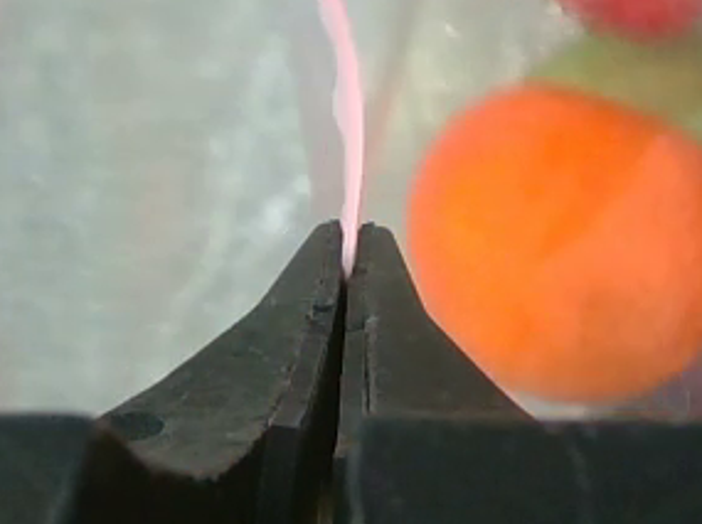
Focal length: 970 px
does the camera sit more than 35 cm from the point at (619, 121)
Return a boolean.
False

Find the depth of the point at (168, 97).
Close to 45.5 cm.

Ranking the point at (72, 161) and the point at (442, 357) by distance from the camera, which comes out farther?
I think the point at (72, 161).

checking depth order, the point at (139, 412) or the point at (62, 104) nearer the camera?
The point at (139, 412) is nearer the lens.

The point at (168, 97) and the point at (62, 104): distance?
Around 6.7 cm.

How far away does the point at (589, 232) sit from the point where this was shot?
Its depth is about 22.9 cm.

